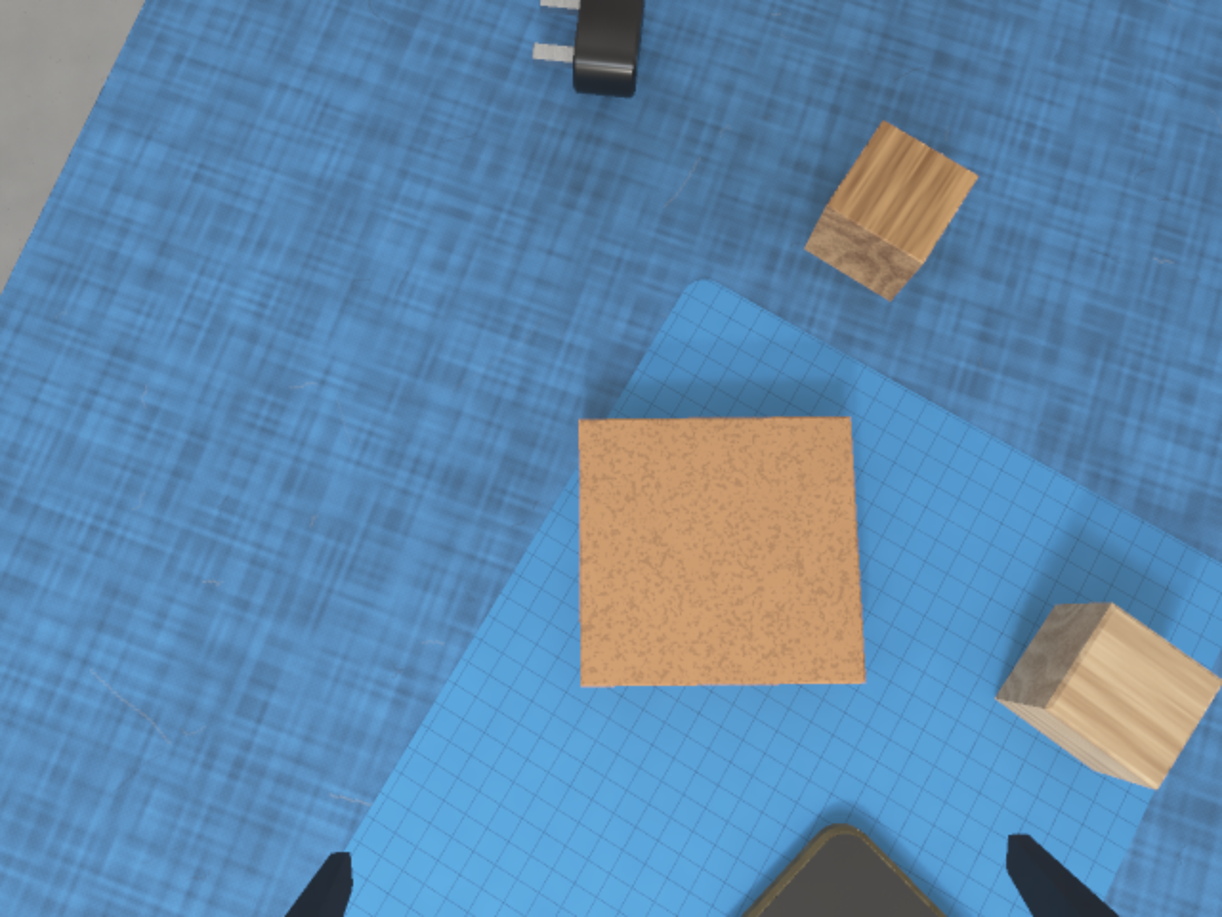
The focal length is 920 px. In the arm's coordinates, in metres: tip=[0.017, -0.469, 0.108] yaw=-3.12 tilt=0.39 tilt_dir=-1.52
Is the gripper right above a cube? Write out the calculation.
Cube: at (1110, 692)
Going straight down, the gripper lands at: (640, 716)
Offset right in the picture: about 0.140 m
Offset up in the picture: about 0.009 m
Picture right, in the arm's axes = (cos(yaw), sin(yaw)) = (cos(-3.12), sin(-3.12)) = (-1.000, -0.022)
Picture up, in the arm's axes = (-sin(yaw), cos(yaw)) = (0.022, -1.000)
Move = offset right * picture right + offset up * picture up = 0.140 * (-1.000, -0.022) + 0.009 * (0.022, -1.000) = (-0.140, -0.012) m
Target = tip + move = (0.017, -0.469) + (-0.140, -0.012) = (-0.123, -0.481) m
Distance to move = sqrt((-0.140)^2 + (-0.012)^2) = 0.141 m
Lined up (within 0.02 m)? 0.141 >= 0.02, so no
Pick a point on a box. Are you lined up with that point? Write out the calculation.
Box: at (718, 553)
Going straight down, the gripper lands at: (640, 716)
Offset right in the picture: about 0.026 m
Offset up in the picture: about 0.053 m
Picture right, in the arm's axes = (cos(yaw), sin(yaw)) = (cos(-3.12), sin(-3.12)) = (-1.000, -0.022)
Picture up, in the arm's axes = (-sin(yaw), cos(yaw)) = (0.022, -1.000)
Move = offset right * picture right + offset up * picture up = 0.026 * (-1.000, -0.022) + 0.053 * (0.022, -1.000) = (-0.025, -0.054) m
Target = tip + move = (0.017, -0.469) + (-0.025, -0.054) = (-0.008, -0.523) m
Distance to move = sqrt((-0.025)^2 + (-0.054)^2) = 0.060 m
Lined up (within 0.02 m)? 0.060 >= 0.02, so no
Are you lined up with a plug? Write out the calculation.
Plug: at (598, 44)
Going straight down, the gripper lands at: (640, 716)
Offset right in the picture: about -0.010 m
Offset up in the picture: about 0.237 m
Picture right, in the arm's axes = (cos(yaw), sin(yaw)) = (cos(-3.12), sin(-3.12)) = (-1.000, -0.022)
Picture up, in the arm's axes = (-sin(yaw), cos(yaw)) = (0.022, -1.000)
Move = offset right * picture right + offset up * picture up = -0.010 * (-1.000, -0.022) + 0.237 * (0.022, -1.000) = (0.015, -0.237) m
Target = tip + move = (0.017, -0.469) + (0.015, -0.237) = (0.032, -0.706) m
Distance to move = sqrt(0.015^2 + (-0.237)^2) = 0.237 m
Lined up (within 0.02 m)? 0.237 >= 0.02, so no
